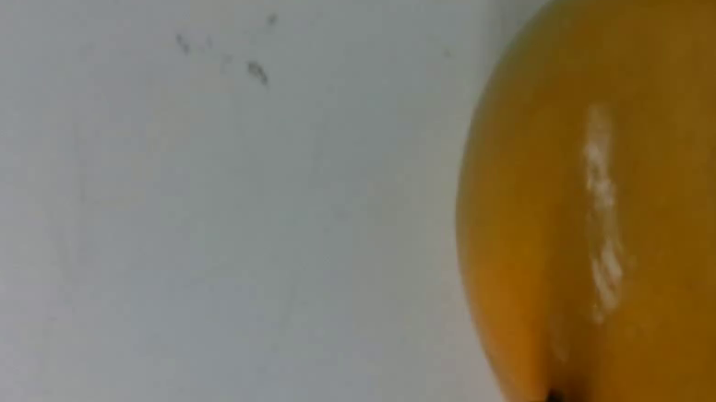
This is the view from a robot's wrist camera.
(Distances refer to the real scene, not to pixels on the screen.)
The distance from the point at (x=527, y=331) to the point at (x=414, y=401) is 6 cm.
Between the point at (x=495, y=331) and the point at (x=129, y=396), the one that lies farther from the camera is the point at (x=129, y=396).
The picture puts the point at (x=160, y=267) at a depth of 17 cm.
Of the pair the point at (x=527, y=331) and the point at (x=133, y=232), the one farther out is the point at (x=133, y=232).
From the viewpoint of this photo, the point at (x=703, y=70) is 11 cm away.
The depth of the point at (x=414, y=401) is 17 cm.
